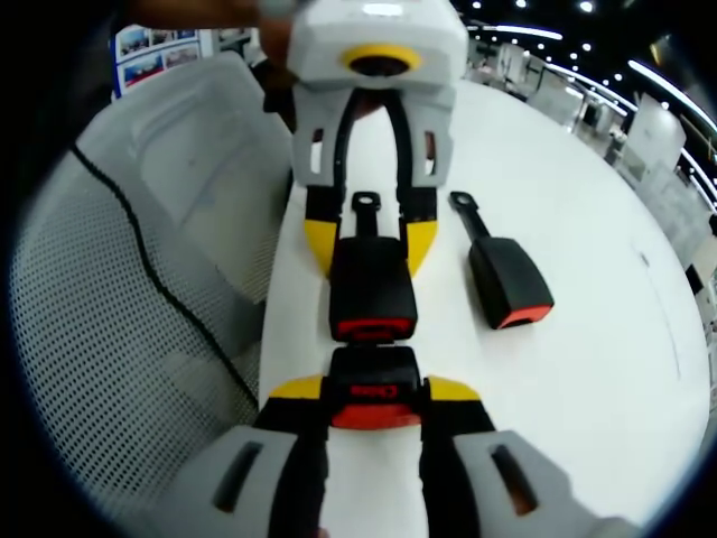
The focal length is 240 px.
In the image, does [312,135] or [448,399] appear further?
[312,135]

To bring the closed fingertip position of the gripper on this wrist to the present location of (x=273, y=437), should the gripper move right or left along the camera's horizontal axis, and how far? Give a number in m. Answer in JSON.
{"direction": "left", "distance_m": 0.032}

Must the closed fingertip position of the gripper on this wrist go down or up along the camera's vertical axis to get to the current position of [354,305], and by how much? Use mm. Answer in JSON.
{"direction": "up", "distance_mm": 45}

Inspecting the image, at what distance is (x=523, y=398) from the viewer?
0.399ft

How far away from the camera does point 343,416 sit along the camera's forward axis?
10.1 centimetres

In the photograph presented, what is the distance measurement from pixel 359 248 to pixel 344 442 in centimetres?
12.4

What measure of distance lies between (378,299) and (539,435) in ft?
0.51

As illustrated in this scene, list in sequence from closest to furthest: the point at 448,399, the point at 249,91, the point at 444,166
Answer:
the point at 448,399
the point at 444,166
the point at 249,91

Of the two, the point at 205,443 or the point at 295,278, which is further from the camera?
the point at 295,278

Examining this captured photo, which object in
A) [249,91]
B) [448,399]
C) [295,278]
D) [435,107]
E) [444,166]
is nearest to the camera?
[448,399]

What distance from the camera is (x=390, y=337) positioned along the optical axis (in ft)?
0.45

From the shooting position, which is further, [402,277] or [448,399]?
[402,277]

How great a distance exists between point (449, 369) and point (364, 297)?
2.87 inches

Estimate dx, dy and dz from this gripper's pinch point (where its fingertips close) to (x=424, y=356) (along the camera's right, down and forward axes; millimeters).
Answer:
(33, -9, 17)

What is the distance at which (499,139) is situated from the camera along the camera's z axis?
373 mm

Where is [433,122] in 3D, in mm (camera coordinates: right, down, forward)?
(37, -85, 110)

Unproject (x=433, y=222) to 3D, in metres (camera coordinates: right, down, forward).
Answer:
(0.042, -0.033, 0.144)

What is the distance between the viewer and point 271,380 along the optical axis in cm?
13.1

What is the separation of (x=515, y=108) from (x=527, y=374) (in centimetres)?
110.6

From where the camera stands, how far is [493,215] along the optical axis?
0.23m

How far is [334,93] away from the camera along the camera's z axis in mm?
98

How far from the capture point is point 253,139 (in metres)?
0.22

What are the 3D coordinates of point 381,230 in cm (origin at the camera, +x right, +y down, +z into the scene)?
(1.3, -3.8, 20.5)

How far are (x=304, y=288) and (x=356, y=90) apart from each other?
136 mm

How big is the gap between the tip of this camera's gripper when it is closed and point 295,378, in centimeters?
4.9

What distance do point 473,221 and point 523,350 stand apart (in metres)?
0.12

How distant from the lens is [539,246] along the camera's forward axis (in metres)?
0.20
